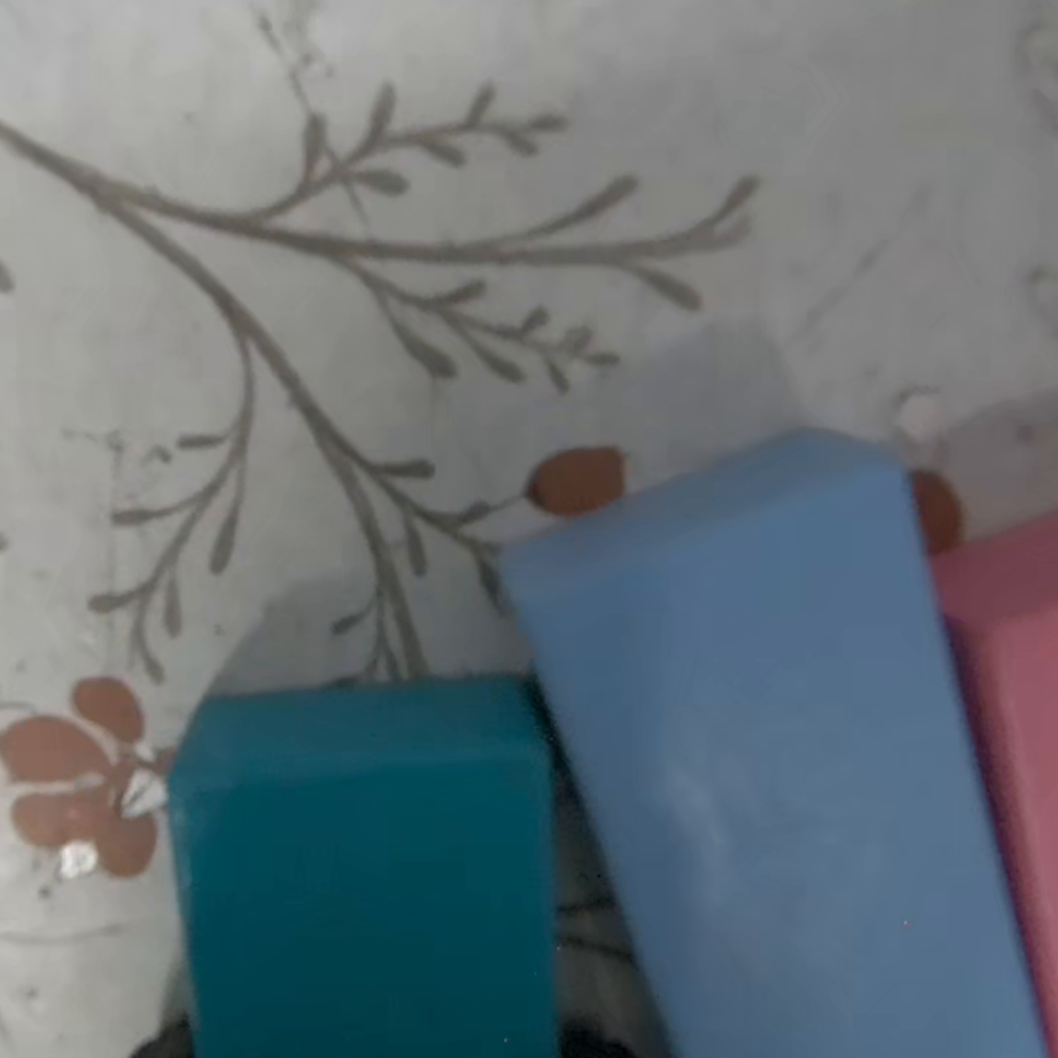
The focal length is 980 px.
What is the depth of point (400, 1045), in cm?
8.0
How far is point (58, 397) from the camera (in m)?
0.082
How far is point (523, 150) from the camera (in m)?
0.079
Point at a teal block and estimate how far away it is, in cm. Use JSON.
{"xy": [366, 874], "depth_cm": 7.7}
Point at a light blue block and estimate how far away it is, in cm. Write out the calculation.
Pixel: (776, 827)
Endpoints: (623, 910), (981, 781)
Size in pixels = √((981 - 623)² + (910 - 781)²) = 381 px
Physical size ≈ 2.9 cm
Distance = focal length · physical size / size in pixels = 980 · 2.9 / 381 = 7.5 cm
